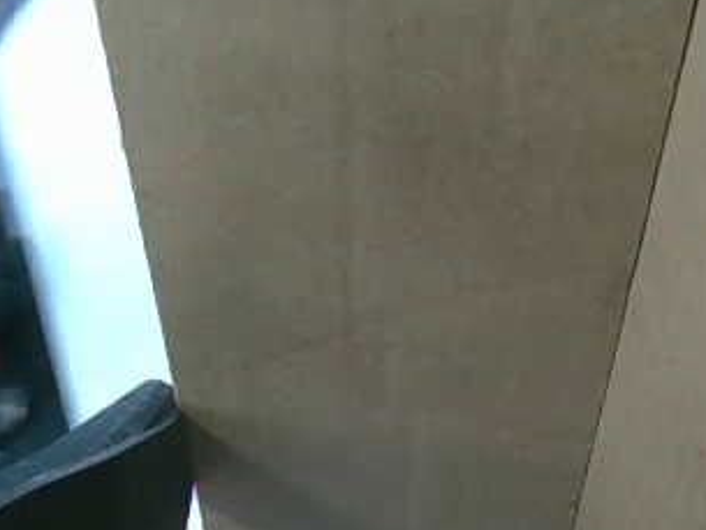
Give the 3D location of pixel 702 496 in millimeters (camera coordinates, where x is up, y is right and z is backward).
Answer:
(-18, 27, -68)

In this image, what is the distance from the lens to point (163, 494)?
0.09 meters

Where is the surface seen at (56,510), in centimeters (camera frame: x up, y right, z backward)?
(-2.2, -2.7, -8.3)

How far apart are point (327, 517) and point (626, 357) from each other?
5.1 centimetres

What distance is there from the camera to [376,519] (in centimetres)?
11.9

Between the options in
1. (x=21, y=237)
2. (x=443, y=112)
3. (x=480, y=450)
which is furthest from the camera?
(x=21, y=237)

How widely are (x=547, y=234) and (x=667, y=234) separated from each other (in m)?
0.01

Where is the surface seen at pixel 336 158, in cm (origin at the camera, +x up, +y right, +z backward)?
(1.0, -0.1, -8.7)

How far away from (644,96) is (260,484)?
72mm

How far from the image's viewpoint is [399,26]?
3.07 inches

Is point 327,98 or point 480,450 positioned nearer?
point 327,98

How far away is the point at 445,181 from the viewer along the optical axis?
0.281ft

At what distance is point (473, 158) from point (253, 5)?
24 mm

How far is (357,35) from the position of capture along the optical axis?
7.9 cm

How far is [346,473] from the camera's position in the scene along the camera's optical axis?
0.377 feet

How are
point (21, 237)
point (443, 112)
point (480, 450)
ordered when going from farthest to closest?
point (21, 237) → point (480, 450) → point (443, 112)

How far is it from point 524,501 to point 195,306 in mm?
46

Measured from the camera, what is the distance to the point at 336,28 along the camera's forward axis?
8.0 cm

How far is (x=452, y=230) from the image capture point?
0.291ft

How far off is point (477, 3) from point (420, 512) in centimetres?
6.8

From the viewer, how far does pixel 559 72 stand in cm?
7.7

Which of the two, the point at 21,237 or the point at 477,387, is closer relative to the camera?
the point at 477,387

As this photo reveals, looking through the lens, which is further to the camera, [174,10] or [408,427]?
[408,427]
